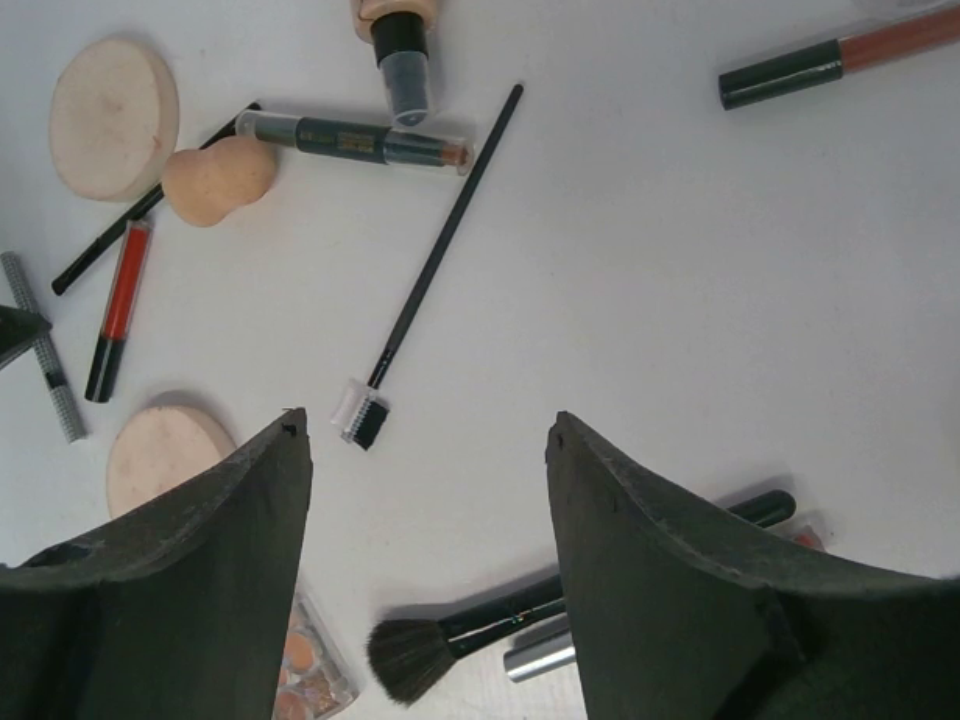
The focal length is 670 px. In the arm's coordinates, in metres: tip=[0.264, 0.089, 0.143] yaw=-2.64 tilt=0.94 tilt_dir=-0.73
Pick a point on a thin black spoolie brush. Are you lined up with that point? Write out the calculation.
Thin black spoolie brush: at (363, 409)
Going straight down, the gripper lands at: (570, 379)
Error right in the image ≈ -0.096 m
Error up in the image ≈ -0.017 m
Image right, in the arm's axes = (cos(yaw), sin(yaw)) = (cos(-2.64), sin(-2.64)) = (-0.877, -0.481)
Image up, in the arm's axes = (-sin(yaw), cos(yaw)) = (0.481, -0.877)
Move = error right × image right + error up × image up = -0.096 × (-0.877, -0.481) + (-0.017) × (0.481, -0.877) = (0.076, 0.061) m
Goal = tip + move = (0.264, 0.089) + (0.076, 0.061) = (0.340, 0.150) m
Length of the move = √(0.076² + 0.061²) = 0.097 m
Lined up (within 0.02 m)? 0.097 ≥ 0.02, so no
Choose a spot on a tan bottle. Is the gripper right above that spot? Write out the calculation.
Tan bottle: at (395, 3)
Going straight down, the gripper lands at: (570, 379)
Error right in the image ≈ -0.067 m
Error up in the image ≈ 0.153 m
Image right, in the arm's axes = (cos(yaw), sin(yaw)) = (cos(-2.64), sin(-2.64)) = (-0.877, -0.481)
Image up, in the arm's axes = (-sin(yaw), cos(yaw)) = (0.481, -0.877)
Move = error right × image right + error up × image up = -0.067 × (-0.877, -0.481) + 0.153 × (0.481, -0.877) = (0.132, -0.102) m
Goal = tip + move = (0.264, 0.089) + (0.132, -0.102) = (0.396, -0.013) m
Length of the move = √(0.132² + (-0.102)²) = 0.167 m
Lined up (within 0.02 m)? 0.167 ≥ 0.02, so no
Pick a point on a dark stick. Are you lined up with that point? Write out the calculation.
Dark stick: at (139, 212)
Going straight down, the gripper lands at: (570, 379)
Error right in the image ≈ -0.240 m
Error up in the image ≈ 0.084 m
Image right, in the arm's axes = (cos(yaw), sin(yaw)) = (cos(-2.64), sin(-2.64)) = (-0.877, -0.481)
Image up, in the arm's axes = (-sin(yaw), cos(yaw)) = (0.481, -0.877)
Move = error right × image right + error up × image up = -0.240 × (-0.877, -0.481) + 0.084 × (0.481, -0.877) = (0.251, 0.042) m
Goal = tip + move = (0.264, 0.089) + (0.251, 0.042) = (0.515, 0.131) m
Length of the move = √(0.251² + 0.042²) = 0.254 m
Lined up (within 0.02 m)? 0.254 ≥ 0.02, so no
